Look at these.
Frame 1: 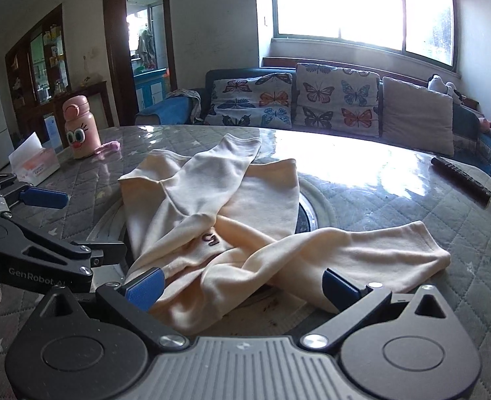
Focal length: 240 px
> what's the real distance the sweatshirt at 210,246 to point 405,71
about 262.0 centimeters
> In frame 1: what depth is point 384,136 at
about 145.6 centimeters
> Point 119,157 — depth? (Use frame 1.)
about 47.0 centimeters
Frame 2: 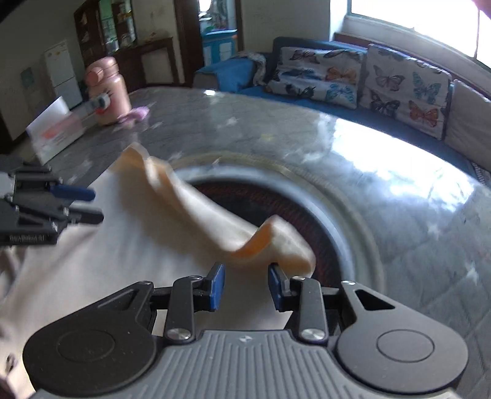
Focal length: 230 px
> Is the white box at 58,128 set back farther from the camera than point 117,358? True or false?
true
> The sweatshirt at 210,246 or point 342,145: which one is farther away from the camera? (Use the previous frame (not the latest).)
point 342,145
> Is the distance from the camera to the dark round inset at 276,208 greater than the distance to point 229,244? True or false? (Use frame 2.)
true
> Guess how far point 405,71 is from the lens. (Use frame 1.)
about 179.1 centimeters
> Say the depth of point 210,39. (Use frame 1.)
about 170.7 centimeters
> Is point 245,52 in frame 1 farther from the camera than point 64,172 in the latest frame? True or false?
true
